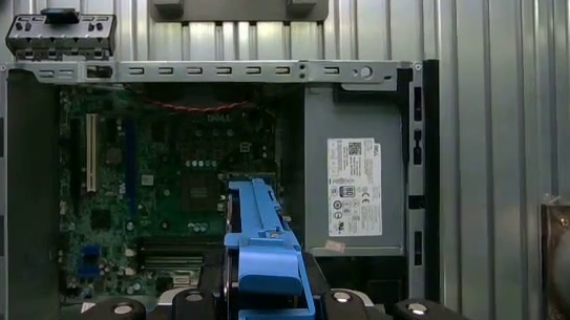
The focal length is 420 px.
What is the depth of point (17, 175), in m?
0.343
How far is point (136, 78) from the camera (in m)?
0.313
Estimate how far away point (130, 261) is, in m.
0.465
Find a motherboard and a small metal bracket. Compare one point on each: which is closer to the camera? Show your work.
Motherboard: pixel (148, 165), depth ~ 46.8 cm
Small metal bracket: pixel (60, 34), depth ~ 35.3 cm
Depths: 35.3 < 46.8
Closer: small metal bracket
